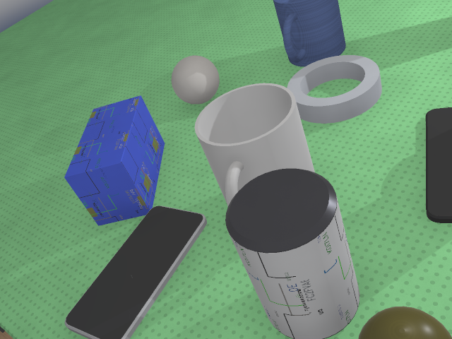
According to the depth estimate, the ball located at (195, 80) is 24.4 inches from the camera.
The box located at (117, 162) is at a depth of 18.6 inches.
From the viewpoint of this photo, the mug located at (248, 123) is 18.1 inches away.
